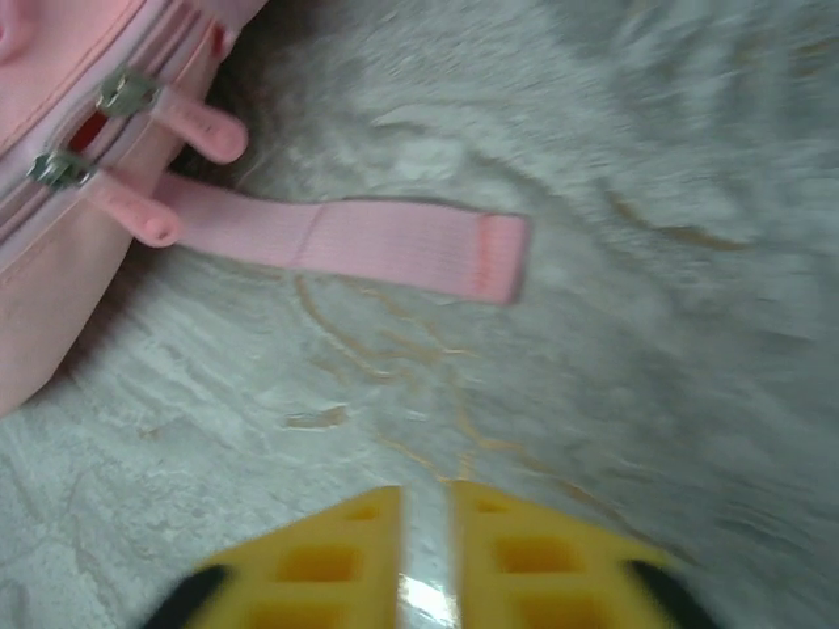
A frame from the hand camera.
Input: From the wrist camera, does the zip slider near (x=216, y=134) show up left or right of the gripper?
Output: It's left for the zip slider near (x=216, y=134).
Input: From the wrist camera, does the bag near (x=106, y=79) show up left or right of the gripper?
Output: It's left for the bag near (x=106, y=79).
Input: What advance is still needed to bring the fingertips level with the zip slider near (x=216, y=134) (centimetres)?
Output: I'd say 9.9 cm.
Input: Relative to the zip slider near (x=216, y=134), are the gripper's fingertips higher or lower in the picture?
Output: In the picture, the gripper's fingertips appear lower than the zip slider near (x=216, y=134).
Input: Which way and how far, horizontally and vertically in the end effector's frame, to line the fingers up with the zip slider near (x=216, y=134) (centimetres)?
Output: Move the gripper 6.4 cm left and 5.5 cm up.
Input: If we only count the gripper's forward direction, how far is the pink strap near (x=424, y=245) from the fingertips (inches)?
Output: The pink strap near (x=424, y=245): 3.4 in.
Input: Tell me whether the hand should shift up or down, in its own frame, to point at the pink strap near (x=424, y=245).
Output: It's up in the gripper's frame.
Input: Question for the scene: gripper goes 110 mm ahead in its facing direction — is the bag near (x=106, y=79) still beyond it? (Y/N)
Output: N
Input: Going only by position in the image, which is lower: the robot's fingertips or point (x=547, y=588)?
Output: Point (x=547, y=588) is lower in the image.
